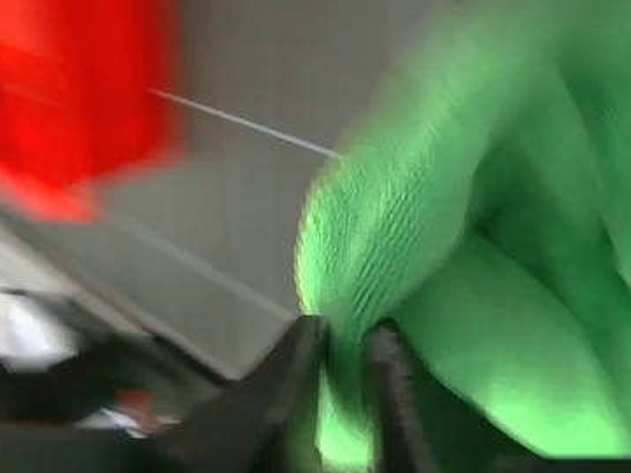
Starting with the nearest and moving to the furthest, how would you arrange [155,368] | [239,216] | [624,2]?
[624,2]
[239,216]
[155,368]

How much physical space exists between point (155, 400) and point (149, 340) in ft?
0.158

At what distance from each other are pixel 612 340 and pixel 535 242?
0.037 meters

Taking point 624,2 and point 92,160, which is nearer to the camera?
point 624,2

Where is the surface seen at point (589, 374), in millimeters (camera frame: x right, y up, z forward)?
(77, -38, 187)

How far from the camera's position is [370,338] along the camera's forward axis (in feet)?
0.423

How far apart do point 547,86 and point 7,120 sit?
39.3 cm

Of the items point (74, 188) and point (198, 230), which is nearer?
point (74, 188)

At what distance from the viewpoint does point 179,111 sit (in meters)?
0.404

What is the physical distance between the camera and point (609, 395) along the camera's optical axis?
0.192m

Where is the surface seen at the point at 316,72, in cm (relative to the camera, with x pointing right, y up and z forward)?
(0.1, 7.5, 31.5)

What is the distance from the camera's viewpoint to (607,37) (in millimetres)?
186

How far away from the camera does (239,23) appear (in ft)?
1.122

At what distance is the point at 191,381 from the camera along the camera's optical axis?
498mm

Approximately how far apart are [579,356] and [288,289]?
0.220 m

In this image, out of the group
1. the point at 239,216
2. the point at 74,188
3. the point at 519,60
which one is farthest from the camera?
the point at 239,216

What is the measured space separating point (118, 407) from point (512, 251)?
1.381 feet

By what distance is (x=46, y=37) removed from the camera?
334mm

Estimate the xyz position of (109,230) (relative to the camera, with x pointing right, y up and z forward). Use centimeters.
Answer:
(-15.4, 0.4, 52.6)

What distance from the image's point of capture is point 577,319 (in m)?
0.195

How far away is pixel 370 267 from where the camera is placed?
0.443 ft

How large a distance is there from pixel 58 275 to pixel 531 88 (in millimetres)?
541

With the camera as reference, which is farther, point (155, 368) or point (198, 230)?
point (155, 368)
